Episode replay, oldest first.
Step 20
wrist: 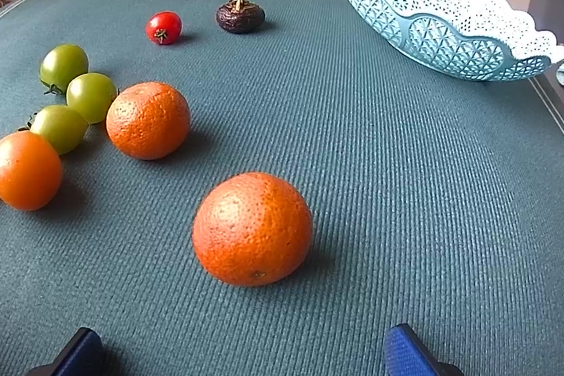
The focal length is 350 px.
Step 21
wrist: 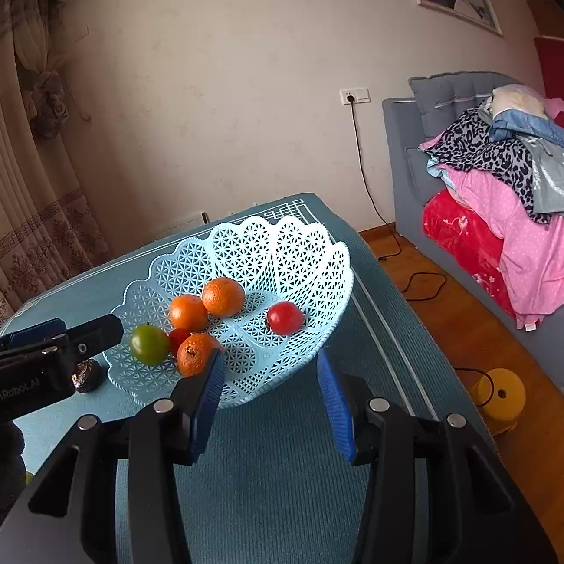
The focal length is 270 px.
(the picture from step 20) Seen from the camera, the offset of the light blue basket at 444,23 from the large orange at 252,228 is 12 centimeters right, 12 centimeters up and 5 centimeters forward.
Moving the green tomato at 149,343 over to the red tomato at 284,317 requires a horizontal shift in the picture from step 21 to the right.
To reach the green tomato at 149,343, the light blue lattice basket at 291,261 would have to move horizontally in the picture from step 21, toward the left.
